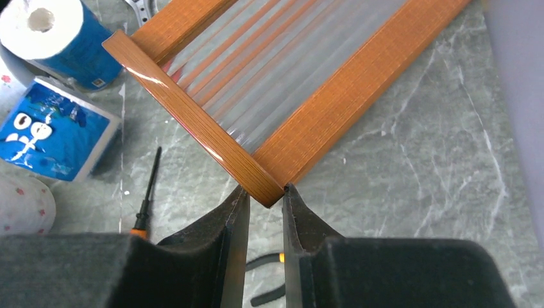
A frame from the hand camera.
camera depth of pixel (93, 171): 42.1 centimeters
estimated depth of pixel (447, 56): 44.7 centimeters
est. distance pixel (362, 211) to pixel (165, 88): 34.4 centimeters
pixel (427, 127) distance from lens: 42.5 centimeters
